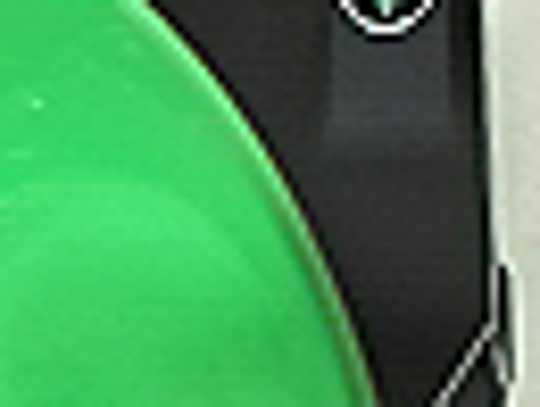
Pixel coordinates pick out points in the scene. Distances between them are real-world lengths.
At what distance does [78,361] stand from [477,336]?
289 mm

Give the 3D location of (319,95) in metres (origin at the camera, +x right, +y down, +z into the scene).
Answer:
(0.029, -0.064, 0.453)

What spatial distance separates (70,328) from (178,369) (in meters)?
0.03

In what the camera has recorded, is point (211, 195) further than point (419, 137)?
No

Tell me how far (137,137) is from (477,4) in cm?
35.6

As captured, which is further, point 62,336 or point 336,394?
point 62,336

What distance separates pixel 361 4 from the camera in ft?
1.50

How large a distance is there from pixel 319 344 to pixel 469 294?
1.012 feet

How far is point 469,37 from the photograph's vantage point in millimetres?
449

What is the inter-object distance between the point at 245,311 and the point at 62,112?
56 millimetres

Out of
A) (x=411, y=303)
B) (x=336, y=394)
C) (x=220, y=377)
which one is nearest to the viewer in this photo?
(x=336, y=394)

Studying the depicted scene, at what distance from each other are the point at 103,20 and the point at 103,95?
0.02m

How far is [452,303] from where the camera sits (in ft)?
1.35

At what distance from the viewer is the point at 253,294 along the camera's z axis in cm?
13.8

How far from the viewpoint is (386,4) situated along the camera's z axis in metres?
0.46

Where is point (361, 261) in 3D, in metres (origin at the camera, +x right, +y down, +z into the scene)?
(0.051, 0.033, 0.424)

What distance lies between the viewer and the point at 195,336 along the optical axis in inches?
5.97

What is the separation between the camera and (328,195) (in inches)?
17.22

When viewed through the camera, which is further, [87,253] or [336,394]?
[87,253]

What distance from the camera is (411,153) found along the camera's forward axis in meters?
0.44

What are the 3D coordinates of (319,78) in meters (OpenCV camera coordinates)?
(0.029, -0.074, 0.456)

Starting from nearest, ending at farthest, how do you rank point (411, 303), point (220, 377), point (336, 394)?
point (336, 394) → point (220, 377) → point (411, 303)

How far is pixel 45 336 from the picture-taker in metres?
0.17
